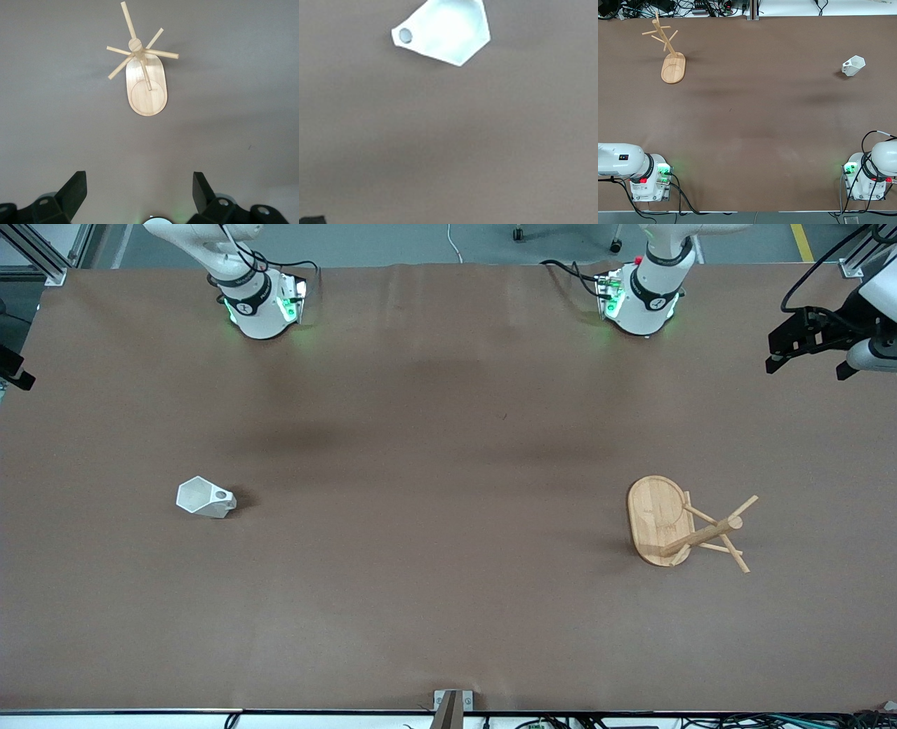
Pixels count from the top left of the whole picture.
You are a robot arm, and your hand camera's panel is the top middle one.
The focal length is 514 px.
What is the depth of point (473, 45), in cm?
64.2
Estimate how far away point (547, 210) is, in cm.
69.3
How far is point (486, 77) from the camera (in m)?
0.667
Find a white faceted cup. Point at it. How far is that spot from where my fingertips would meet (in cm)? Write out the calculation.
Where the fingertips would meet: pixel (480, 223), depth ≈ 16.4 cm
White faceted cup: pixel (444, 28), depth ≈ 64.1 cm
Ahead = object depth - fingertip depth = 64.1 - 16.4 = 47.7 cm
Right of the fingertips ≈ -7.5 cm
Down from the fingertips ≈ -7.0 cm
Total distance = √(ahead² + right² + down²) = √(47.7² + (-7.5)² + (-7.0)²) = 48.8 cm
